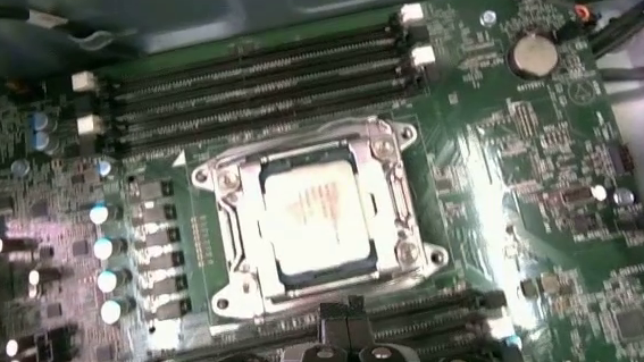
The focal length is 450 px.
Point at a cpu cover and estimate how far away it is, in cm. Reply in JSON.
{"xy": [378, 196], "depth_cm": 19.3}
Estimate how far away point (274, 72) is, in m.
0.21
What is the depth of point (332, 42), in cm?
21.1
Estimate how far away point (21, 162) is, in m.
0.20
